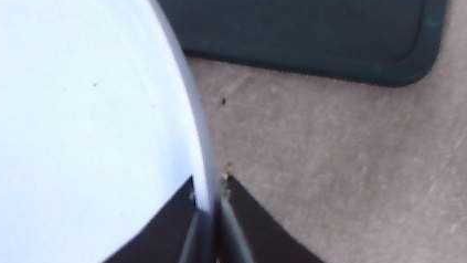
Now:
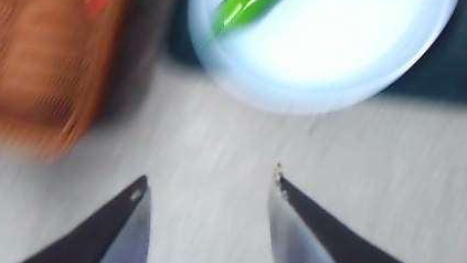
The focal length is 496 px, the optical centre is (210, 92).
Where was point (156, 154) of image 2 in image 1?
hidden
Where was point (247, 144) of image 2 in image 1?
hidden
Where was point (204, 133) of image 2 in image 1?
hidden
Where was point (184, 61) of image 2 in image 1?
hidden
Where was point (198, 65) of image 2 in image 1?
hidden
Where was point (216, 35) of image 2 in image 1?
out of view
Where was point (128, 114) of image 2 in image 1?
hidden
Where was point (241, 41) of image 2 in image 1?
out of view
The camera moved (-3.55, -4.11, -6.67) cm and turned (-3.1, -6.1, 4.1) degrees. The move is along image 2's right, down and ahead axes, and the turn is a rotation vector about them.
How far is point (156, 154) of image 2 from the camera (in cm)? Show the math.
Match in image 1: hidden, so can't triangulate
Depth by eye ≈ 42.9 cm
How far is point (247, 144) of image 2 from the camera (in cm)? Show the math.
Match in image 1: hidden, so can't triangulate
Depth by eye ≈ 39.8 cm
